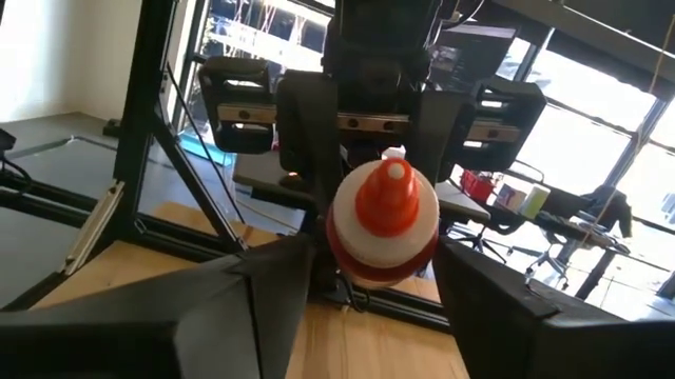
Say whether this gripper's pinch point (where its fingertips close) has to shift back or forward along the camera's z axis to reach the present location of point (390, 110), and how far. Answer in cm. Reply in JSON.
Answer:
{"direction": "forward", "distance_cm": 8.0}

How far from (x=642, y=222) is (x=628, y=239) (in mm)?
986

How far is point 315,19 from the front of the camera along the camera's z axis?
3302mm

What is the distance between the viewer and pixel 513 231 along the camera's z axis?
122.60 inches

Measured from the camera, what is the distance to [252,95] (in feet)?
0.590

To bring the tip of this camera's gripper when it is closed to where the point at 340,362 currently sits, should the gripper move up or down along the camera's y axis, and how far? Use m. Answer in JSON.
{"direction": "down", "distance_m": 0.239}

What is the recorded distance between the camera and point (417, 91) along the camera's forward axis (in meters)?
0.187

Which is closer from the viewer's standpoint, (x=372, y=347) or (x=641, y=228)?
(x=372, y=347)

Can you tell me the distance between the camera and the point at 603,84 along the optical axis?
3401 mm

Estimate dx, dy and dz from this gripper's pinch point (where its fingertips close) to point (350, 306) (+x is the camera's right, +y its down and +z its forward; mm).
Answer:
(2, 198, 524)

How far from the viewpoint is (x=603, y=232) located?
2684mm

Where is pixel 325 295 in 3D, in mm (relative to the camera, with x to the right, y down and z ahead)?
(-34, 190, 618)

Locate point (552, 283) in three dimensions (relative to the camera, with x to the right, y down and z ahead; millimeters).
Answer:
(2027, 911, 3302)

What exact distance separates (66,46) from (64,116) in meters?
0.636

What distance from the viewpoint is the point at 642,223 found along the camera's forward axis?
12.277 ft

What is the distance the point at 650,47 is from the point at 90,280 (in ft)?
15.404

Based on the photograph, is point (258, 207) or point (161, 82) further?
point (258, 207)

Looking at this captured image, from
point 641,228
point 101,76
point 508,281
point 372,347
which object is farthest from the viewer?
point 641,228

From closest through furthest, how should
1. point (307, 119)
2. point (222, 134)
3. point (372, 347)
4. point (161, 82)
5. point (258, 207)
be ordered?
point (307, 119) < point (222, 134) < point (161, 82) < point (372, 347) < point (258, 207)

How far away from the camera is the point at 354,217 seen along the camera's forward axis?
0.303 feet

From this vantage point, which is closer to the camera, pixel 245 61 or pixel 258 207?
pixel 245 61

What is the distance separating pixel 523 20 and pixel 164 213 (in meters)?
3.735

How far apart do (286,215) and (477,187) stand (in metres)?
1.793

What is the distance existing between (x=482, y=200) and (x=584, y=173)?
6.708 feet

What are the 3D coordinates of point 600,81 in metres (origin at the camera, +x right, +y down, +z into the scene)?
(2.577, -1.097, 3.395)

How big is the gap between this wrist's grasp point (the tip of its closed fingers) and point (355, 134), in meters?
0.097

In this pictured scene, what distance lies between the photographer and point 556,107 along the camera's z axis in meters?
3.450
